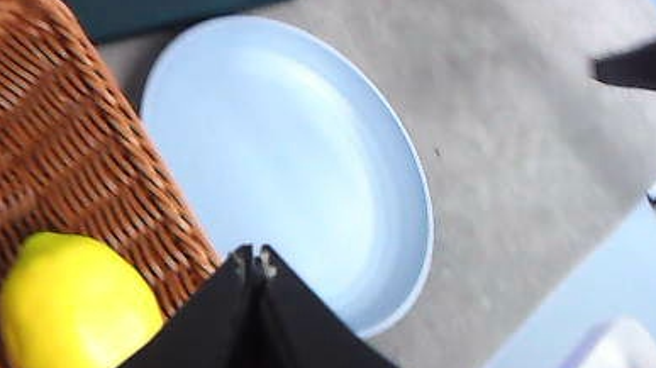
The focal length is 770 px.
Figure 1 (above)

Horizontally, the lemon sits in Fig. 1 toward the left.
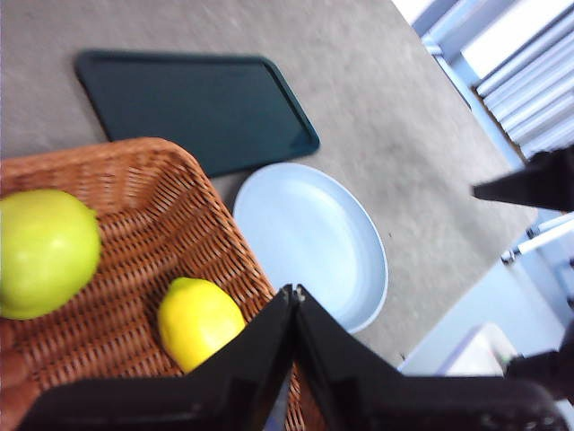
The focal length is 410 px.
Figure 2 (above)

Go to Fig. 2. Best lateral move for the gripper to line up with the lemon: left.
